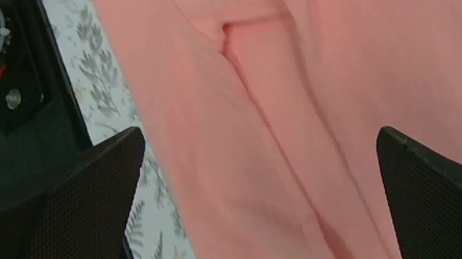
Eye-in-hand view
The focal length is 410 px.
<question>What is the forward (approach-axis) distance from the jaw tips to the pink cloth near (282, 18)? Answer in inches. Roughly is fine. Don't use digits.</question>
<answer>six inches</answer>
<question>Does the pink cloth sit on the left-hand side of the gripper in this picture?</question>
<answer>no</answer>
